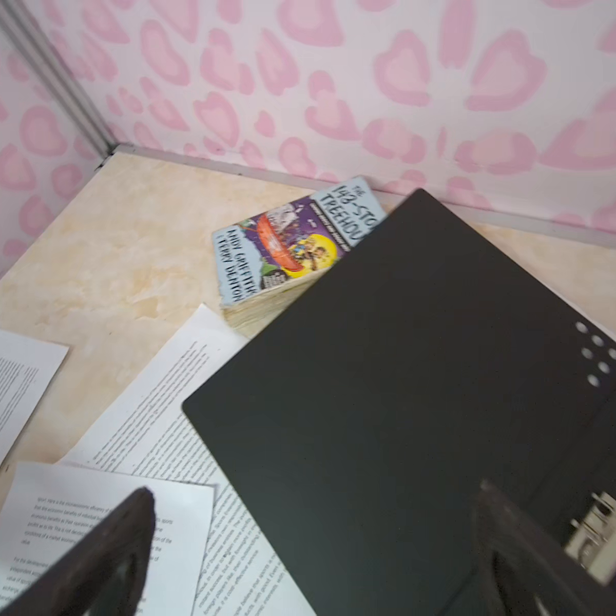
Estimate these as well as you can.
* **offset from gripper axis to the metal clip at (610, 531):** right by 20 centimeters, down by 14 centimeters
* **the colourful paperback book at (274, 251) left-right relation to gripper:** left
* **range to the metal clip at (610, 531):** 23 centimeters
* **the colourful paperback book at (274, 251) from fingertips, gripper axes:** left by 4 centimeters, down by 3 centimeters, forward by 31 centimeters
